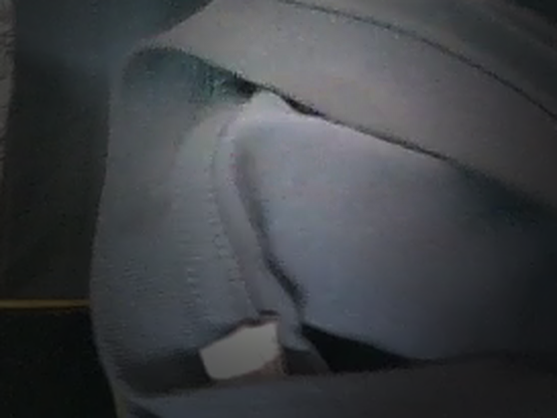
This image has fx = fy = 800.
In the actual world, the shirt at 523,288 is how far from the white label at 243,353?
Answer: ~6.2 cm
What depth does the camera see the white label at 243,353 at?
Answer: ~14.4 cm
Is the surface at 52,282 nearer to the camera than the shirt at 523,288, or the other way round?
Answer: the shirt at 523,288
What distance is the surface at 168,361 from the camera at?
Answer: ~14.4 cm
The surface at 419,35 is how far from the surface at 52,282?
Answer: ~11.8 cm
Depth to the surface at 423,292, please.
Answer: ~15.6 cm
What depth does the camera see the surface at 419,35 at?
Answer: ~17.9 cm
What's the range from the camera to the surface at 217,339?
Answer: ~14.4 cm
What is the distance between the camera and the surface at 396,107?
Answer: ~16.9 cm
